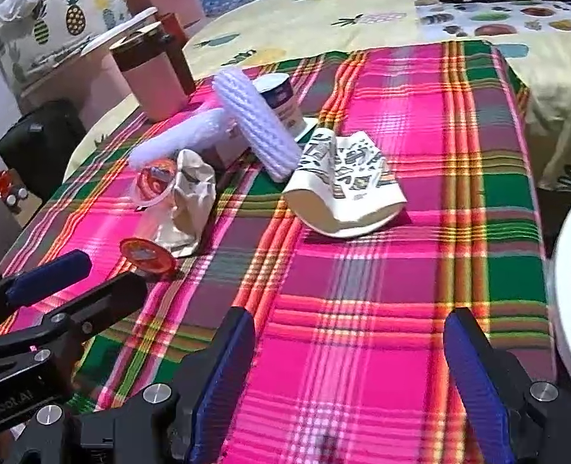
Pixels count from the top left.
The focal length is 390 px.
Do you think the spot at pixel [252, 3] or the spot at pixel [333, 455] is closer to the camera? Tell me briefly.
Going with the spot at pixel [333, 455].
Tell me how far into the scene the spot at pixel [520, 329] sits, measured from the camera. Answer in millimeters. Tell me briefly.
It's roughly 167 mm from the lens.
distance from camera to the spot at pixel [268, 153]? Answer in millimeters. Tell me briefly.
Roughly 303 mm from the viewpoint.
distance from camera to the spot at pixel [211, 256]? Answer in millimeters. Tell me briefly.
Close to 289 mm.
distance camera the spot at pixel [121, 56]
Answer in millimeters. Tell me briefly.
Roughly 471 mm from the viewpoint.
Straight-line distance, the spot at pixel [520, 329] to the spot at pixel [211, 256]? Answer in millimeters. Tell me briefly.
215 mm
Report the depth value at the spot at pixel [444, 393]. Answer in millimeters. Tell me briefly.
Roughly 161 mm.
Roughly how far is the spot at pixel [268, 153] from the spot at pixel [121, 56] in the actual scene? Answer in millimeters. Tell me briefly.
330 mm or so.
